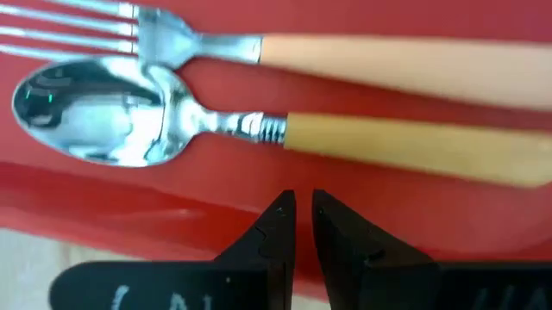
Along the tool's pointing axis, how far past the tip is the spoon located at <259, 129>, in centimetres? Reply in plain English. Measured along the approach axis, the fingertips are short of the spoon located at <259, 129> by 1.7 cm.
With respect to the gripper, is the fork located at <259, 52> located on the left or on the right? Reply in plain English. In this image, the fork located at <259, 52> sits on the gripper's left.
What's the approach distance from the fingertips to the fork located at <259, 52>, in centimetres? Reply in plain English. In the pointing direction, the distance still to close between the jaws and the fork located at <259, 52> is 2.0 cm.
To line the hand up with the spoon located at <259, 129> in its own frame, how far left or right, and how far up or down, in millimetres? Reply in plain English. The sideways and vertical offset from the gripper's axis to the spoon located at <259, 129> is 18 mm left and 26 mm up.
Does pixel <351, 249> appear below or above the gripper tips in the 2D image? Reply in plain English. Pixel <351, 249> appears below the gripper tips in the 2D image.
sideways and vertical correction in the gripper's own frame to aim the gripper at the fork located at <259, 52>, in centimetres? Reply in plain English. Aligning the claw with the fork located at <259, 52> in the end effector's frame takes 1.8 cm left and 5.7 cm up.
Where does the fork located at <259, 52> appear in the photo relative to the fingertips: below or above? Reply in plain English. The fork located at <259, 52> appears above the fingertips in the photo.
